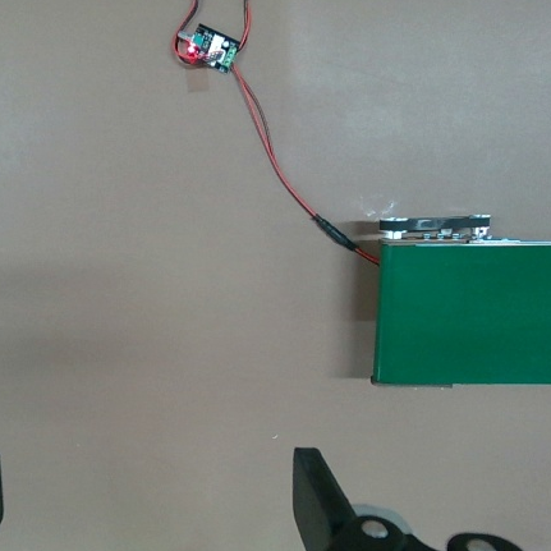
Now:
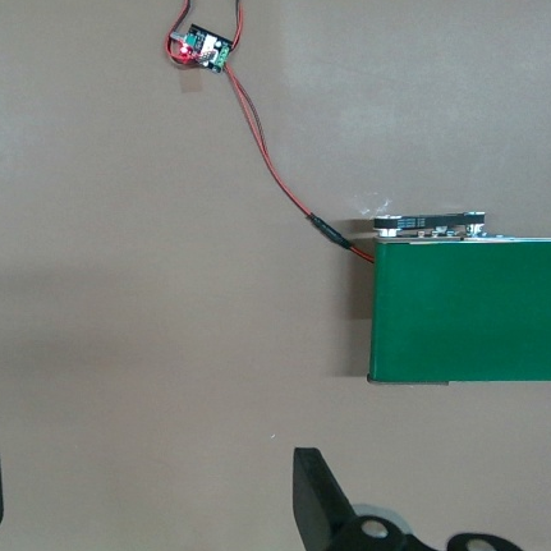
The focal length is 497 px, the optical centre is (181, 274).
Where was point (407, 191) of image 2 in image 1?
[412, 193]
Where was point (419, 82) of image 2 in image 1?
[426, 84]
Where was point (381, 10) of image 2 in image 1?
[389, 12]
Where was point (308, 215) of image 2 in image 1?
[313, 216]
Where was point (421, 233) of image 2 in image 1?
[426, 235]
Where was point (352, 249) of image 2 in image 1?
[357, 251]
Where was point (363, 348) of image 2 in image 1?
[367, 349]
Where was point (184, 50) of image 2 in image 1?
[192, 50]
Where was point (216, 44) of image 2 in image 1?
[224, 44]
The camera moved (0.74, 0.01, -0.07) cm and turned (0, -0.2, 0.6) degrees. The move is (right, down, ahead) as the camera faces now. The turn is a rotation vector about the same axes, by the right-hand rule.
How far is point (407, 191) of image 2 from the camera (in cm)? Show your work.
Match in image 1: (412, 193)
Lens distortion: small
Without the rotation = (412, 193) rotated by (0, 0.2, -0.6) degrees = (413, 190)
Parallax in x = 413 − 407 = 6 px, too small to triangulate
Depth ≈ 55.4 cm
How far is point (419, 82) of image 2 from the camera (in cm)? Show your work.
Match in image 1: (426, 84)
Lens distortion: small
Without the rotation = (426, 84) rotated by (0, 0.2, -0.6) degrees = (426, 81)
Parallax in x = 426 − 419 = 7 px, too small to triangulate
Depth ≈ 53.1 cm
